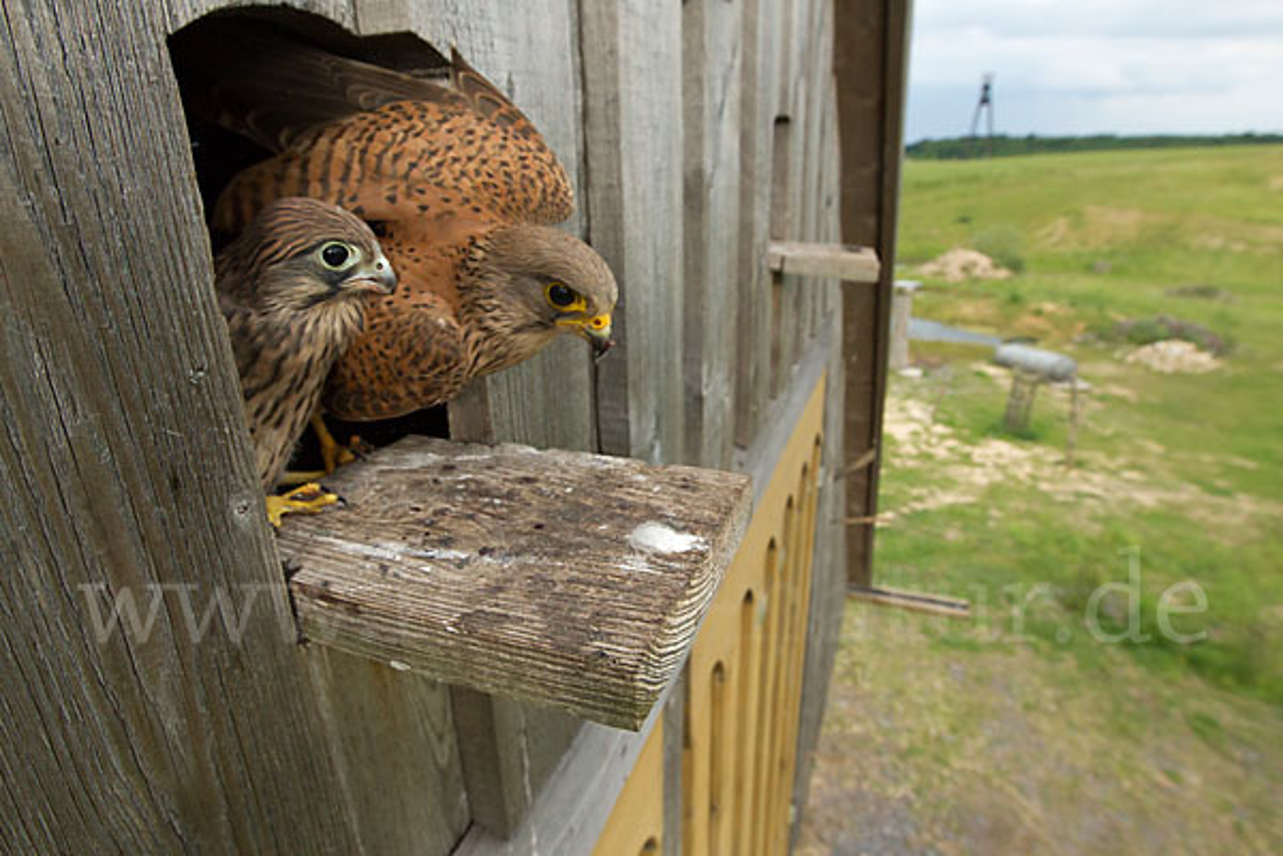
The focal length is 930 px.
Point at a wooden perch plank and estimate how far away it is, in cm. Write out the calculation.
Position in the image: (518, 570)
Edge pixels: (287, 561), (719, 578)
Apparent size = √((719 − 287)² + (578 − 561)²) = 432 px
Physical size ≈ 20.0 cm
Depth = focal length × physical size ÷ apparent size = 930 × 20.0 ÷ 432 = 43.1 cm
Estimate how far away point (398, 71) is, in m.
0.537
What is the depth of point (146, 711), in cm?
39.4
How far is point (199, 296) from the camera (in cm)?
38.7
